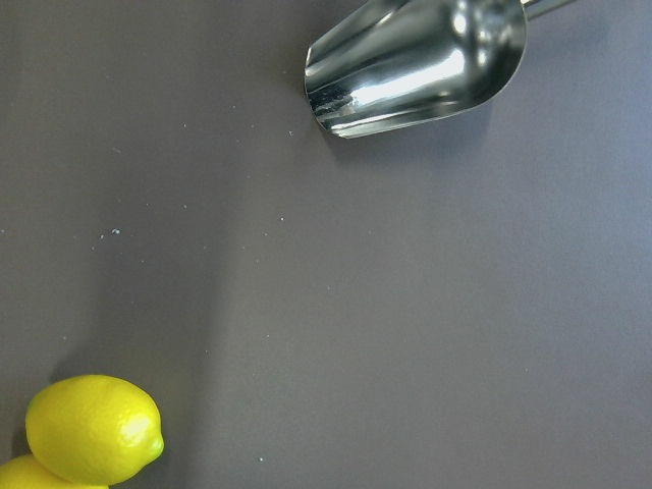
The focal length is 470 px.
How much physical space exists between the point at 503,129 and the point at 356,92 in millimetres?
117

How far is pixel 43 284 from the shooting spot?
1.115ft

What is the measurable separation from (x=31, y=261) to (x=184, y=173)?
0.127 m

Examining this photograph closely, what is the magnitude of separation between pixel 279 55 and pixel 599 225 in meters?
0.273

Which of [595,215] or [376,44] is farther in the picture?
[595,215]

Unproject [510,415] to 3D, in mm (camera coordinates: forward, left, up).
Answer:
(367, -143, -134)

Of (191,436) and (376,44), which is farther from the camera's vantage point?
(191,436)

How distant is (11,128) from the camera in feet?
1.091

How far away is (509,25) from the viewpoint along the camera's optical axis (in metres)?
0.311

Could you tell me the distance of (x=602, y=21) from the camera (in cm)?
35.3

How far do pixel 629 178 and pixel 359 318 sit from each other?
0.233m

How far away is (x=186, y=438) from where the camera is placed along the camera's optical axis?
1.159ft

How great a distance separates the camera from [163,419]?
351 millimetres

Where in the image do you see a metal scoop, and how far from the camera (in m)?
(418, 66), 0.321 m

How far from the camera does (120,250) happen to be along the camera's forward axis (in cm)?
34.2

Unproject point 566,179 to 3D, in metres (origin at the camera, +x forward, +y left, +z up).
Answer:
(0.358, -0.182, 0.048)

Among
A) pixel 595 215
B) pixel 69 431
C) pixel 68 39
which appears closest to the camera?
pixel 69 431

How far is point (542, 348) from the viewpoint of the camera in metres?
0.365
